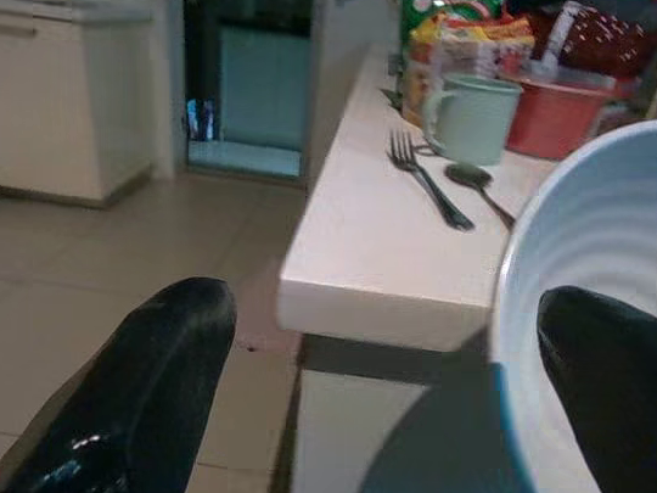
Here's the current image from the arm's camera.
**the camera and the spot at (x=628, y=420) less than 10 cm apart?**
yes

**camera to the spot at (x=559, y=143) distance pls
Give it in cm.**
roughly 56 cm

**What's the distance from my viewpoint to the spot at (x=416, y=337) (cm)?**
roughly 27 cm

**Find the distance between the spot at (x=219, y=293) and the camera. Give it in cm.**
roughly 10 cm

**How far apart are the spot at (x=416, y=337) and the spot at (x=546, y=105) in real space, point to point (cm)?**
roughly 39 cm

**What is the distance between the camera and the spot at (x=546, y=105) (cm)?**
roughly 54 cm

